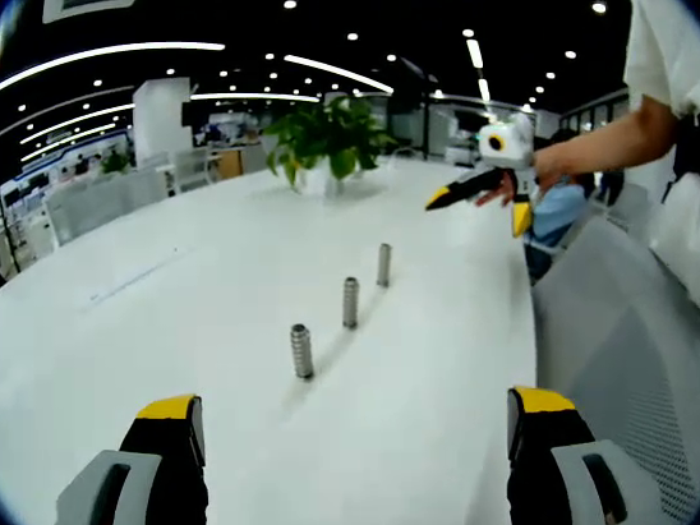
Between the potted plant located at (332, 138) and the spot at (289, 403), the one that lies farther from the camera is the potted plant located at (332, 138).
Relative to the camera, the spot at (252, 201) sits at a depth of 753 mm.
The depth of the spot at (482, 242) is 507 mm.
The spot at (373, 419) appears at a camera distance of 187 mm.
